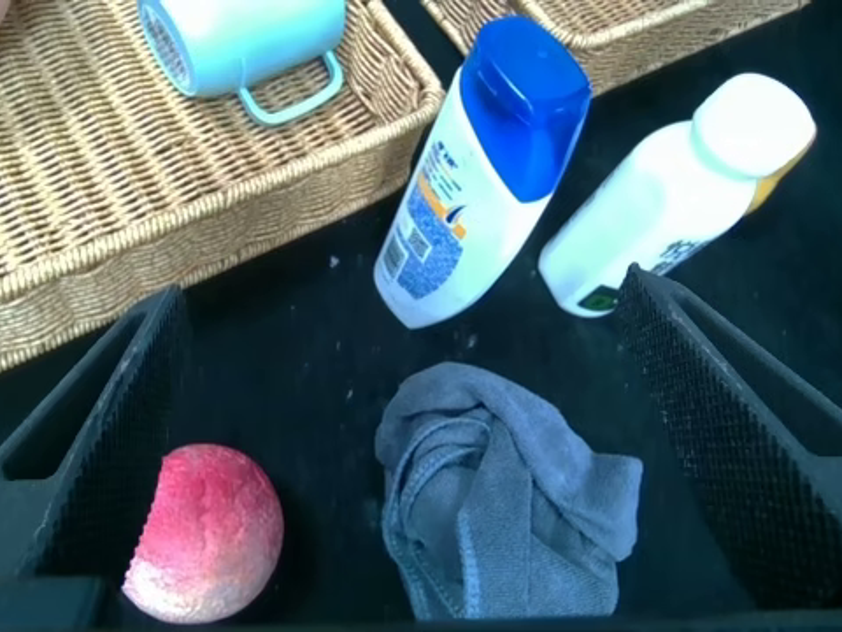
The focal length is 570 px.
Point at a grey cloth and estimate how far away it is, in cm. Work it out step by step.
Location: (511, 506)
Edge pixels: (387, 492), (640, 487)
Apparent size = sqrt((640 - 387)^2 + (492 - 487)^2) = 253 px
Actual size: about 10.9 cm
Distance from the camera = focal length * actual size / apparent size = 570 * 10.9 / 253 = 24.6 cm
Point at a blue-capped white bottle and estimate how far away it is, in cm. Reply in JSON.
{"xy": [506, 129], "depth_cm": 19.0}
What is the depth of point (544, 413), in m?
0.253
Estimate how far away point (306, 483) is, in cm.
27.4
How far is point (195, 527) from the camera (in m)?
0.197
